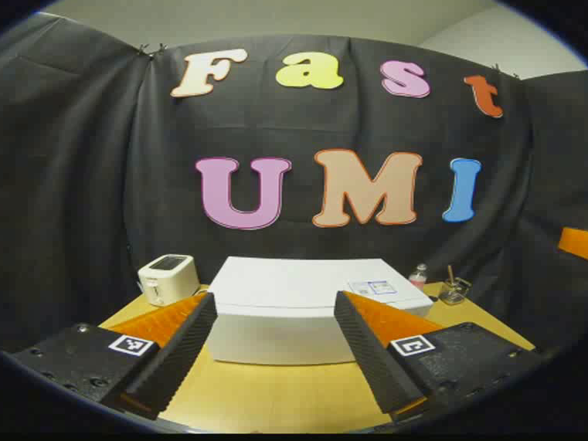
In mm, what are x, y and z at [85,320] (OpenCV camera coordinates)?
(-694, 417, 549)

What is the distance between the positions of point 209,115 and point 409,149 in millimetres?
666

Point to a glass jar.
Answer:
[453,291]

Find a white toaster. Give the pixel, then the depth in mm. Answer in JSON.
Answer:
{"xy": [167, 277], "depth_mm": 570}

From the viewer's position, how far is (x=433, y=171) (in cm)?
71.8

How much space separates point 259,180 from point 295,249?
10.44 inches

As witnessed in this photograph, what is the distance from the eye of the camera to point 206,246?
2.529 feet

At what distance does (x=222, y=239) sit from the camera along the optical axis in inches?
30.13

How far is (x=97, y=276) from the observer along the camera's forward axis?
24.81 inches

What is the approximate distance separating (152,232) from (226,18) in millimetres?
1254

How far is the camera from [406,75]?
2.248 feet

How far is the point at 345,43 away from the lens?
26.89 inches

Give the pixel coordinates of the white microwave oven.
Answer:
(283,306)

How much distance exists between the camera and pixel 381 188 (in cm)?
72.3

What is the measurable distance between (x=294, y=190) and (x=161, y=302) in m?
0.535

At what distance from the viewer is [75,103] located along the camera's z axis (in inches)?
17.55

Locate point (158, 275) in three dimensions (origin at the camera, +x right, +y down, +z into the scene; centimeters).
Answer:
(-35.4, 17.2, 56.8)
